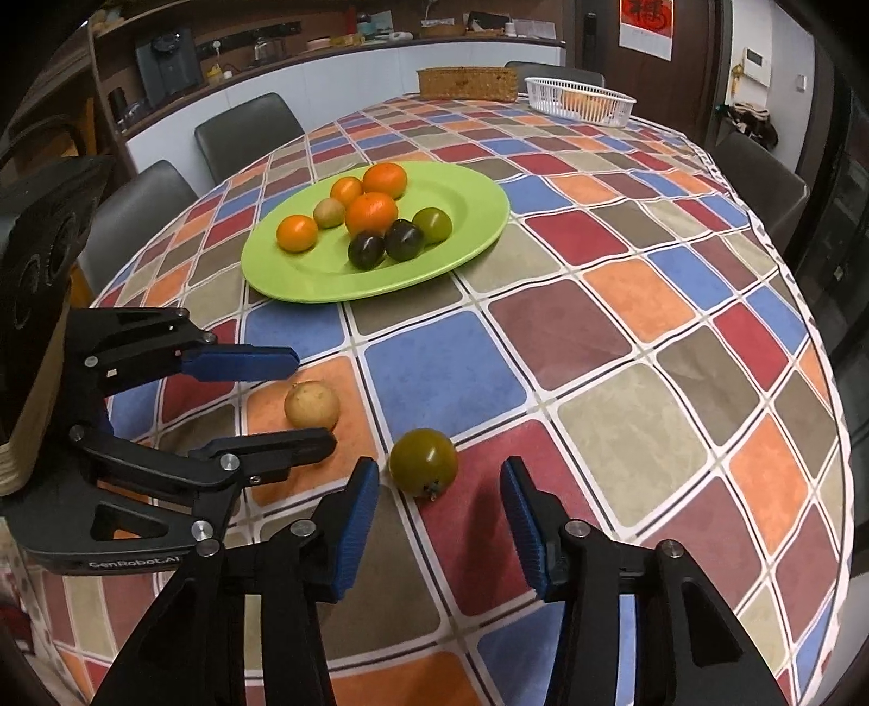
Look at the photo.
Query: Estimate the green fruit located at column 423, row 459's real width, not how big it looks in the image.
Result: About 2.7 cm.
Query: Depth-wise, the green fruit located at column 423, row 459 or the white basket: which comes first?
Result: The green fruit.
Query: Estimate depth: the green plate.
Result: About 24.6 cm.
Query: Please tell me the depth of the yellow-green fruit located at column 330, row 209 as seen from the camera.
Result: About 24.4 cm.
